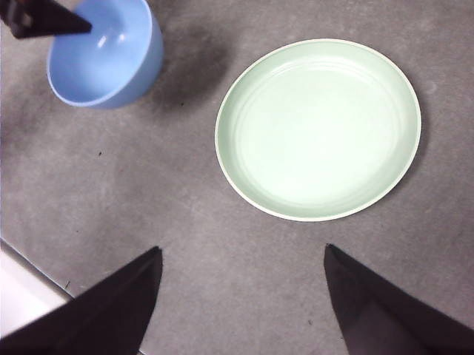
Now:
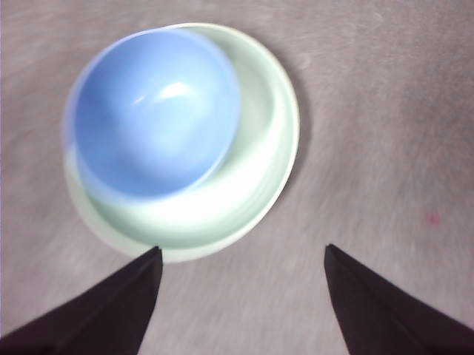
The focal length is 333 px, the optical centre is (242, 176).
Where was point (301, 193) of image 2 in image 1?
[407, 198]
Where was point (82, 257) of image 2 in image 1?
[202, 207]
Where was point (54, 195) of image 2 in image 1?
[190, 154]
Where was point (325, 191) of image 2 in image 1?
[431, 201]
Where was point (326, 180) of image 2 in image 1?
[434, 192]
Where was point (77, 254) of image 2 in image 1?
[198, 204]
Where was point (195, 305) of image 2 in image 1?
[288, 269]
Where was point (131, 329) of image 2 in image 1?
on the gripper
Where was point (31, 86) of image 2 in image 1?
[191, 67]
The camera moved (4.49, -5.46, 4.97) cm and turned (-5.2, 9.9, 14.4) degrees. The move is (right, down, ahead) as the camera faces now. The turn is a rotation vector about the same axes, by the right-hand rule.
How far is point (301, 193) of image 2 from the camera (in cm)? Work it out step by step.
Same point in image 1: (407, 198)
Lens distortion: small
Corrected for the turn = (407, 198) rotated by (5.2, -9.9, -14.4) degrees = (338, 135)
Shift in y = 135 - 193 = -58 px
Pixels from centre = 135 - 176 = -41 px
Depth = (focal length * move down - pixels from centre * move ahead) / shift = (333 * (-5.46) - (-41) * 4.97) / (-58) = (-1818.18 - (-203.77)) / (-58) = -1614.41 / (-58) = 27.8 cm
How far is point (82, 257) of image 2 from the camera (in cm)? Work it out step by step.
Same point in image 1: (202, 207)
Lens distortion: small
Corrected for the turn = (202, 207) rotated by (5.2, -9.9, -14.4) degrees = (148, 194)
Shift in x = 148 - 82 = 66 px
Pixels from centre = 148 - 242 = -94 px
Depth = (focal length * move right - pixels from centre * move ahead) / shift = (333 * 4.49 - (-94) * 4.97) / 66 = (1495.17 - (-467.18)) / 66 = 1962.35 / 66 = 29.7 cm
